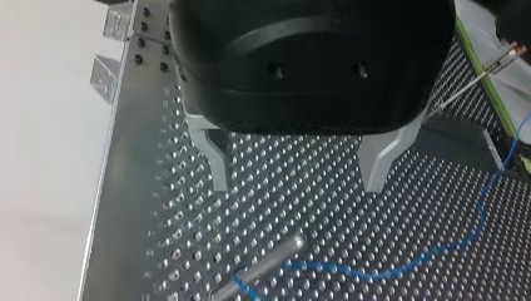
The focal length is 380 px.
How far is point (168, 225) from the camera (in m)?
0.371
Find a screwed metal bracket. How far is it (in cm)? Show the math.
Position in the image: (105, 67)
Edge pixels: (92, 77), (116, 81)
Size in pixels = sqrt((116 - 92)^2 + (81 - 77)^2) = 24 px
Physical size ≈ 2.7 cm
Distance from the camera = focal length * physical size / size in pixels = 380 * 2.7 / 24 = 42.8 cm
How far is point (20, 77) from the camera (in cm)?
39.4
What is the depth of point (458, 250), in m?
0.555
